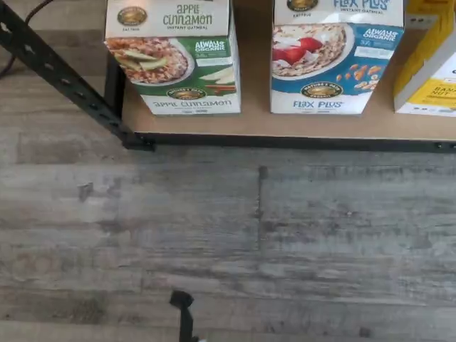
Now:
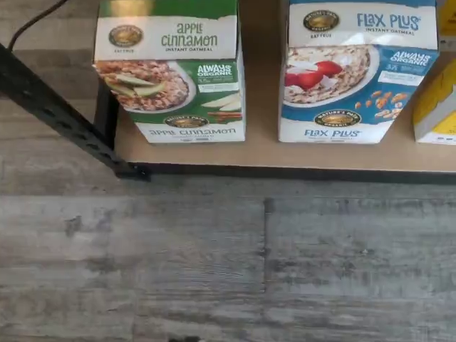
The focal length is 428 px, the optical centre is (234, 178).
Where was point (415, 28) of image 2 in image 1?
[384, 8]
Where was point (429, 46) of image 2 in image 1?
[396, 24]
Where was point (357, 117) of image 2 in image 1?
[339, 89]
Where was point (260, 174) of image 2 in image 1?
[255, 143]
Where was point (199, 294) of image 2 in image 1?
[200, 252]
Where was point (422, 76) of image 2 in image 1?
[392, 50]
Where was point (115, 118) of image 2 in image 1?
[122, 92]
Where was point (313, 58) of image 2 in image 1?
[296, 35]
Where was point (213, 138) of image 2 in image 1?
[211, 110]
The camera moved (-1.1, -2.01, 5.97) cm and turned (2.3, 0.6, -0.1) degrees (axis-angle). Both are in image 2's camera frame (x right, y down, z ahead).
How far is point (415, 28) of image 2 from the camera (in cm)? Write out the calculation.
Match in image 1: (384, 8)
Lens distortion: small
Without the rotation = (384, 8) rotated by (-2.3, -0.6, 0.1) degrees = (377, 28)
Shift in x = 377 - 415 = -38 px
Pixels from centre = 377 - 234 = 143 px
Depth = (focal length × move right - pixels from centre × move ahead) / shift = (428 × (-1.1) - 143 × 5.97) / (-38) = (-470.8 - 853.71) / (-38) = -1324.51 / (-38) = 34.9 cm
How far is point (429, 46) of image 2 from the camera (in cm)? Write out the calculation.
Match in image 1: (396, 24)
Lens distortion: small
Without the rotation = (396, 24) rotated by (-2.3, -0.6, 0.1) degrees = (389, 44)
Shift in x = 389 - 429 = -40 px
Pixels from centre = 389 - 234 = 155 px
Depth = (focal length × move right - pixels from centre × move ahead) / shift = (428 × (-1.1) - 155 × 5.97) / (-40) = (-470.8 - 925.35) / (-40) = -1396.15 / (-40) = 34.9 cm
